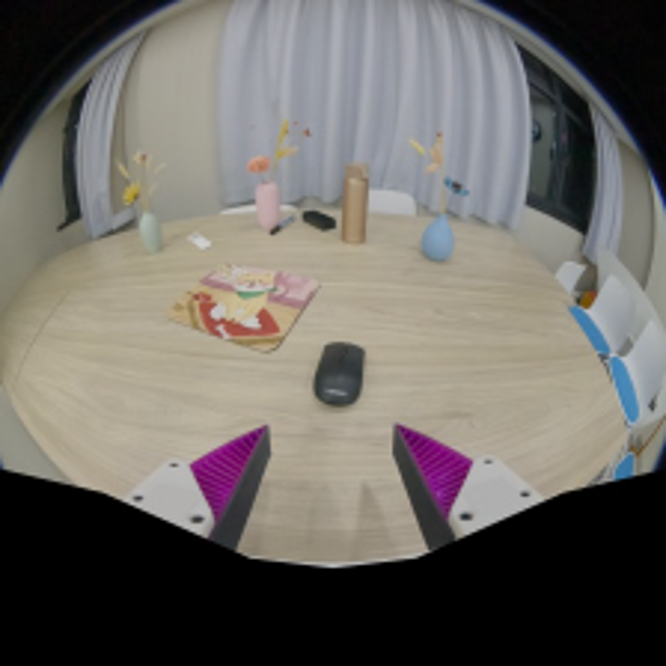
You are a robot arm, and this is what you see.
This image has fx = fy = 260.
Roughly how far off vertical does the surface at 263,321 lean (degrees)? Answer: 89
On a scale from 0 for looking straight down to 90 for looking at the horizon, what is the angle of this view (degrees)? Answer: 46
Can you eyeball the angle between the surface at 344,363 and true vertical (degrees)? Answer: 81
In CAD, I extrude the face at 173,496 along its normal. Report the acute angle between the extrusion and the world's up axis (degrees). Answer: 40
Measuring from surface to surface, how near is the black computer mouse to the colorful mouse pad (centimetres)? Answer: 8
